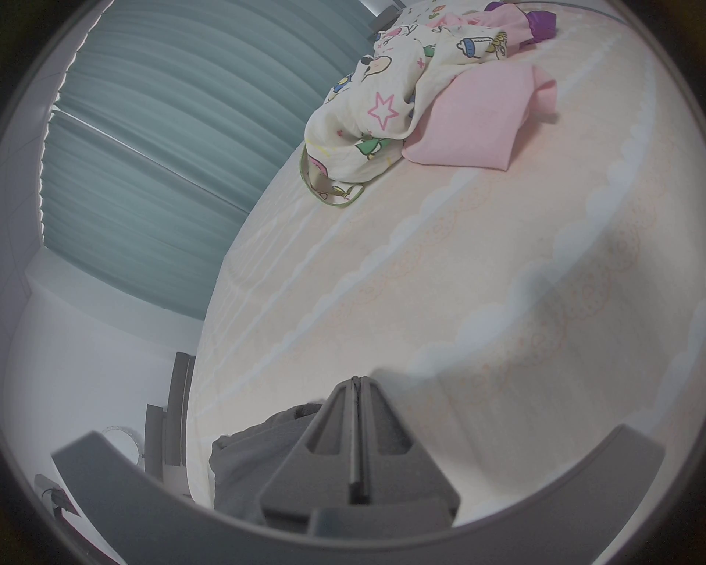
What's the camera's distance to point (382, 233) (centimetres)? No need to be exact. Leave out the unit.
14
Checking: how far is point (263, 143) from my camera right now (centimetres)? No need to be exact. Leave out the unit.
105
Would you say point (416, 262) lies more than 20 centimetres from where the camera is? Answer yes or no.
no
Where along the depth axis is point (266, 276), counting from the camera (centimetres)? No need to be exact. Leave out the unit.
29
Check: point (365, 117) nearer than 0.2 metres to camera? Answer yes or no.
yes
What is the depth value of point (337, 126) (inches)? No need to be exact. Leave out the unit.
5
